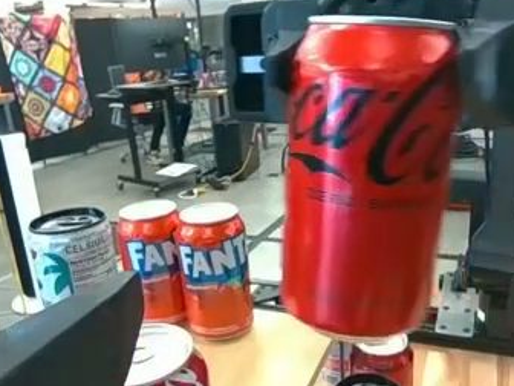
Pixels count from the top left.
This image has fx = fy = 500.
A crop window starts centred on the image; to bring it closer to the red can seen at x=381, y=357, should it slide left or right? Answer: right
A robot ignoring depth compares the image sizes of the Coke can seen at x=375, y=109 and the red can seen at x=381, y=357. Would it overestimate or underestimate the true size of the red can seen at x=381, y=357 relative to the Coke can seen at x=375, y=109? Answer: underestimate
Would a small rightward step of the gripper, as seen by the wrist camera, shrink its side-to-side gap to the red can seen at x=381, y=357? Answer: yes
